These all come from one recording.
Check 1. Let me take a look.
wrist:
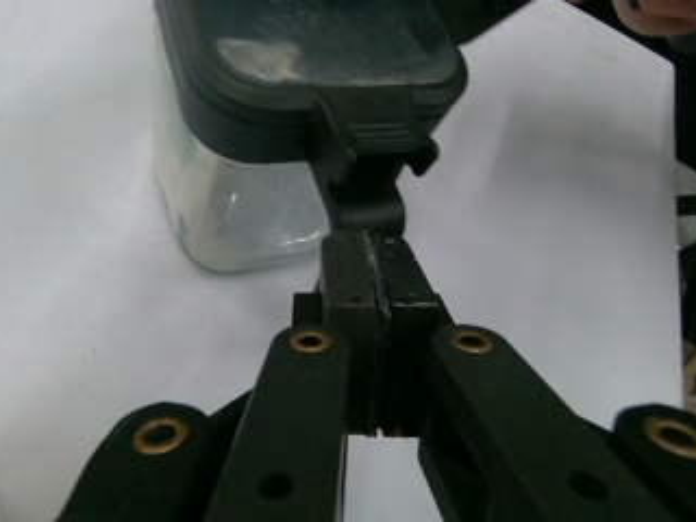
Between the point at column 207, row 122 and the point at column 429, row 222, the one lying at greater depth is the point at column 429, row 222.
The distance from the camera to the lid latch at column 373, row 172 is nine centimetres.
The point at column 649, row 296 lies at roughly twenty-four centimetres from the camera.
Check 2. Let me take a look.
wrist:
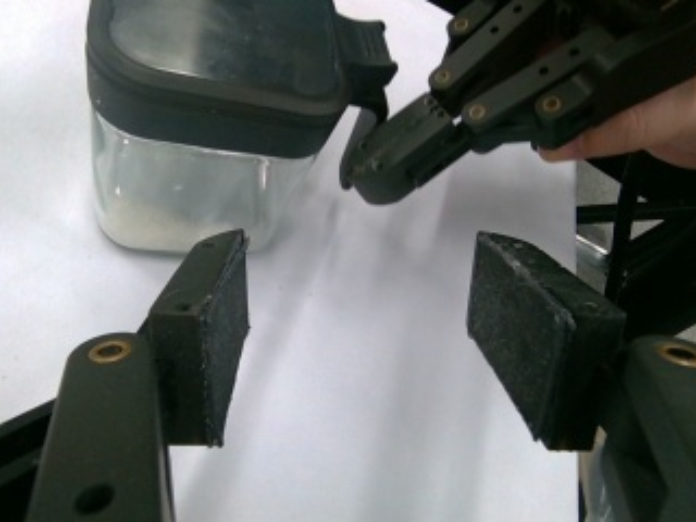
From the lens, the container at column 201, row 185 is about sixteen centimetres away.
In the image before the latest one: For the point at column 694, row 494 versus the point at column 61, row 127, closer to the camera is the point at column 694, row 494.
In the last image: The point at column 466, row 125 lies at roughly sixteen centimetres from the camera.
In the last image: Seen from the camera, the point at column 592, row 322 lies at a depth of seven centimetres.
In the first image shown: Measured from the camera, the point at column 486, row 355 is seven centimetres away.
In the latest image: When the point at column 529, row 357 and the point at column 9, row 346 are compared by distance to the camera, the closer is the point at column 529, row 357.
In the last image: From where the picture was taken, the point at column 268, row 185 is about seventeen centimetres away.
